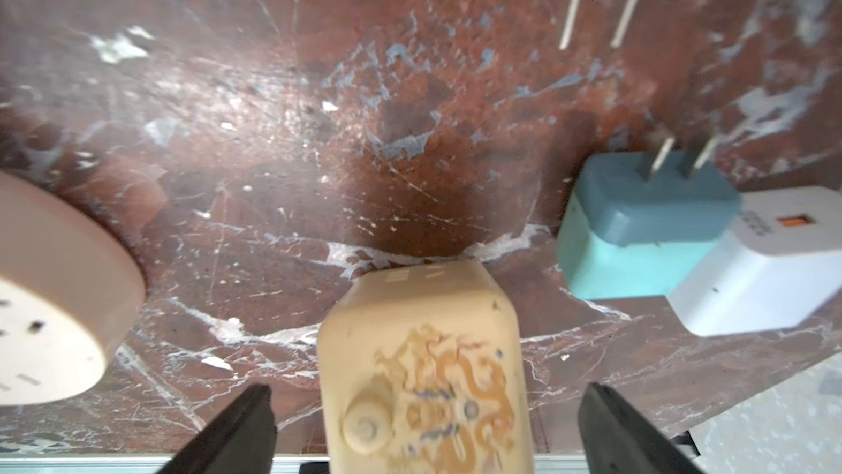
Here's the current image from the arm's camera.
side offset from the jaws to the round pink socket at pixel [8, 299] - 12.0 centimeters to the left.
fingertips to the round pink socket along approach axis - 1.6 centimeters.
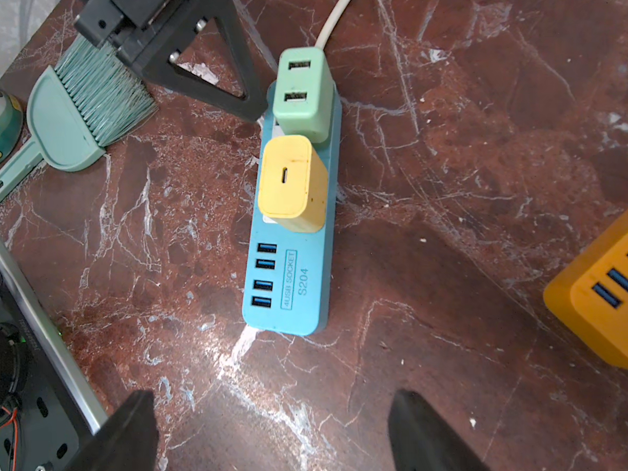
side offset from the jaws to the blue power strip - 0.9 centimeters to the right.
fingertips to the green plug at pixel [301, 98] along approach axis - 13.3 centimeters.
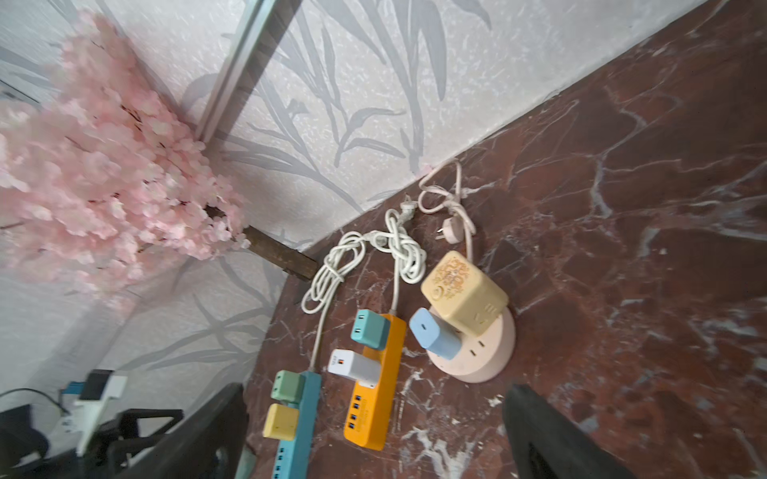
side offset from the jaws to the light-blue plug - 6.0 centimeters to the right.
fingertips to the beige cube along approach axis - 14.4 centimeters.
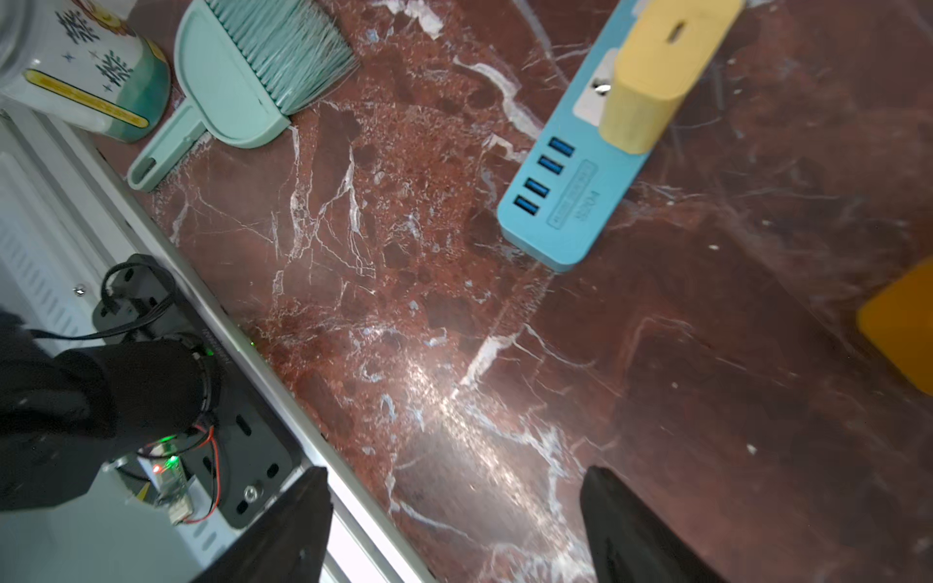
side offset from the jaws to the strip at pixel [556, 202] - 4.8 centimeters to the right.
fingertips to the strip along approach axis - 10.1 centimeters.
